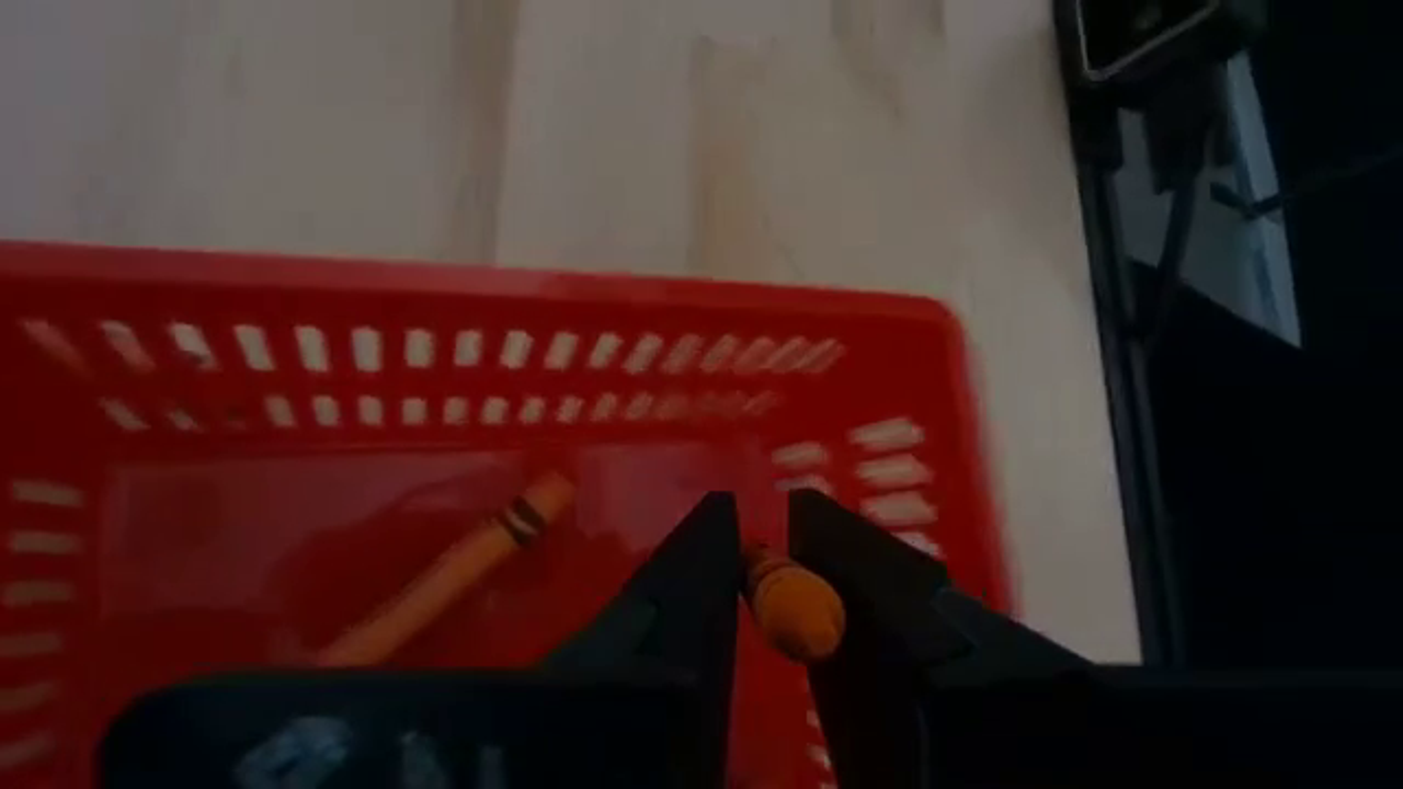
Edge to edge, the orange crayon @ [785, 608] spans 12 mm.
